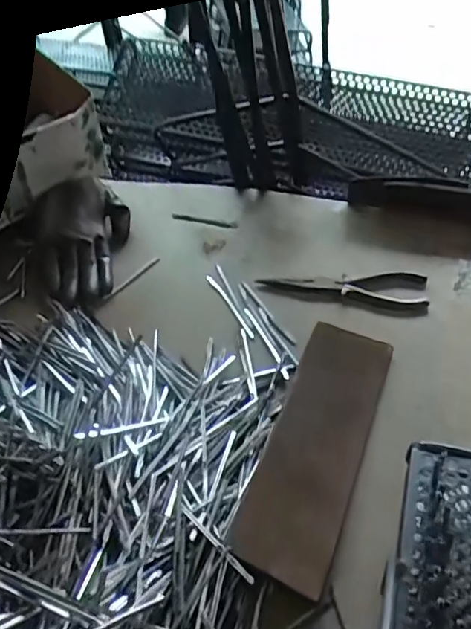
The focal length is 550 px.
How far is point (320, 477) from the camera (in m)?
0.484
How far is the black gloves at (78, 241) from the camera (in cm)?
65.8
